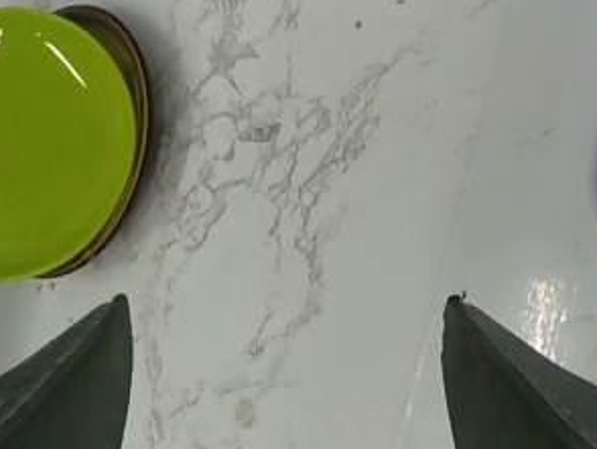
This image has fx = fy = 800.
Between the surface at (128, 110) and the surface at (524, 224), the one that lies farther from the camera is the surface at (128, 110).
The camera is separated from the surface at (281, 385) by 0.367 m.
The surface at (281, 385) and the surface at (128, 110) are 0.160 m apart.
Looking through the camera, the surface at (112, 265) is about 0.445 m away.
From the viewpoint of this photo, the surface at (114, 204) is 0.410 m away.
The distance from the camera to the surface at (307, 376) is 0.359 m.
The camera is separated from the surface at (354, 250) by 0.352 m.
